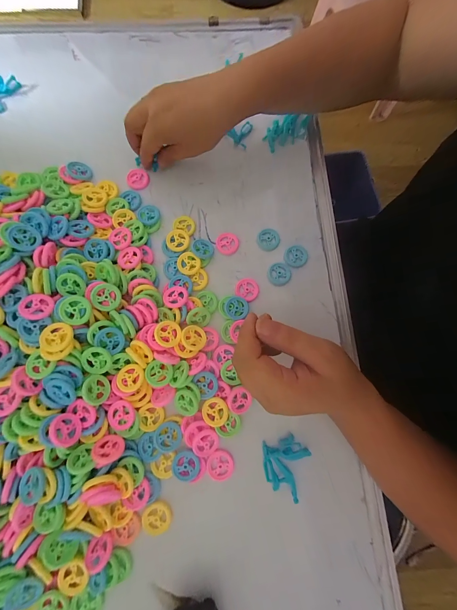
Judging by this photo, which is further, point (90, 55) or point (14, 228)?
point (90, 55)

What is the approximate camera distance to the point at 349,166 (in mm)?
721

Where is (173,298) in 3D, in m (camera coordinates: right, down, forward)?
(-0.064, -0.008, 0.291)

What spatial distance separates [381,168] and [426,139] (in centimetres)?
26.2

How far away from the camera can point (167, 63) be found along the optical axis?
1.331ft

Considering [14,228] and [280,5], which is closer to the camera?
[14,228]

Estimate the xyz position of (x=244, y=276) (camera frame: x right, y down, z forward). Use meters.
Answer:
(0.021, -0.037, 0.322)

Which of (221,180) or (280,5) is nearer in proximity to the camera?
(221,180)

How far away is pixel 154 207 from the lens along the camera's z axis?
12.85 inches

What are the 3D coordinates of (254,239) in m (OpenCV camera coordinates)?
(0.034, -0.086, 0.326)

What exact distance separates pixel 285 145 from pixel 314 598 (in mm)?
582

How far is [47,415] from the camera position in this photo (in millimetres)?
239

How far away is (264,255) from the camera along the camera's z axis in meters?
0.327

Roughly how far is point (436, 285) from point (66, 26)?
75.8 cm

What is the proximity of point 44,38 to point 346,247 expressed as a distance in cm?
62.4

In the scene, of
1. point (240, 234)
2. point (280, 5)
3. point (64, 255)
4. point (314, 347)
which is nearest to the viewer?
point (314, 347)

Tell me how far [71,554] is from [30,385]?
0.556 feet

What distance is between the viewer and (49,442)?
8.96 inches

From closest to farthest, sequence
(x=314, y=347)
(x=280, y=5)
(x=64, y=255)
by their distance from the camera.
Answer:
(x=314, y=347), (x=64, y=255), (x=280, y=5)

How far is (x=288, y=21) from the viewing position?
40.4 cm

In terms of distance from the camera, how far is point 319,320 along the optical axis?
12.43 inches

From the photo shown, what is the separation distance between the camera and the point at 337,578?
303 millimetres

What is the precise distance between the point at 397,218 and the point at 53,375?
1.910ft
